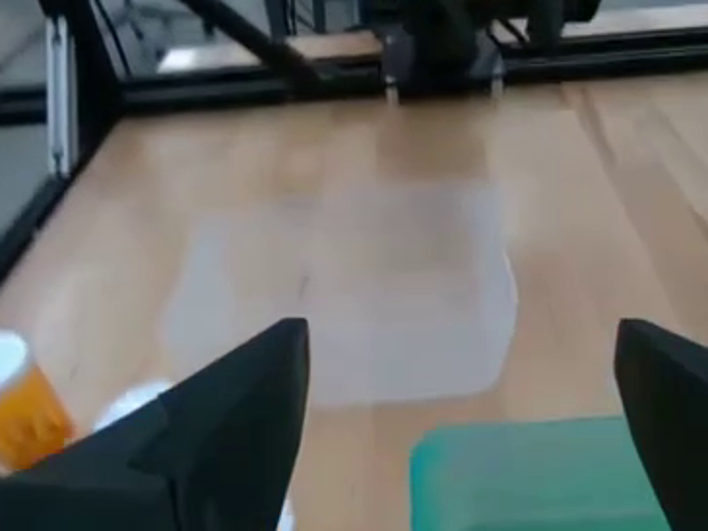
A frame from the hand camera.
The depth of the spot at [546, 84] is 62.1 cm.
From the lens, the spot at [94, 380] is about 40.0 cm away.
The camera's distance to the spot at [685, 132] comes out to 52.4 cm.
In camera coordinates, the spot at [509, 227] has a depth of 45.5 cm.
